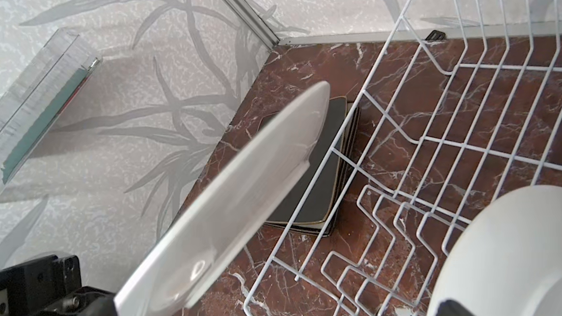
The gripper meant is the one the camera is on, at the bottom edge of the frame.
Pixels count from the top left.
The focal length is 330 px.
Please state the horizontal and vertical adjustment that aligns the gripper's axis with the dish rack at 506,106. 29.6 cm right / 7.1 cm down
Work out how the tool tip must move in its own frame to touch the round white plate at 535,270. 15.6 cm right / 6.7 cm down / 7.0 cm forward
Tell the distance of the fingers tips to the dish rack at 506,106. approx. 43.1 cm
